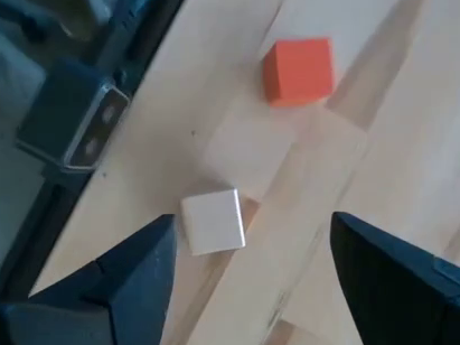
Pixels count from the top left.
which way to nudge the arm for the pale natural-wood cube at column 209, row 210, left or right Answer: Left
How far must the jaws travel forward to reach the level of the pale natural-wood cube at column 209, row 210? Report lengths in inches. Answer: About 2.8 in
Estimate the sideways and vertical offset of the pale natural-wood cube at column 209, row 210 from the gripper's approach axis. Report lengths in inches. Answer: Left 0.7 in, down 1.2 in
